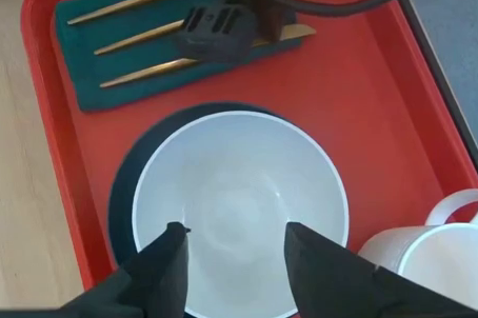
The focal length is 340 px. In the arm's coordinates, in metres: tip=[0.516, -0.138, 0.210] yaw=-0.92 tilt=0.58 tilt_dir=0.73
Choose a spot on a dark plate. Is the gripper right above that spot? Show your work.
Dark plate: at (123, 197)
Where the gripper would land: (220, 255)
Error right in the image ~ -0.084 m
Error up in the image ~ 0.049 m
Image right, in the arm's axes = (cos(yaw), sin(yaw)) = (cos(-0.92), sin(-0.92)) = (0.606, -0.796)
Image up, in the arm's axes = (-sin(yaw), cos(yaw)) = (0.796, 0.606)
Move = error right * image right + error up * image up = -0.084 * (0.606, -0.796) + 0.049 * (0.796, 0.606) = (-0.012, 0.097) m
Goal = tip + move = (0.516, -0.138) + (-0.012, 0.097) = (0.504, -0.041) m
Length of the move = sqrt((-0.012)**2 + 0.097**2) = 0.098 m
Lined up (within 0.02 m)? 0.098 >= 0.02, so no
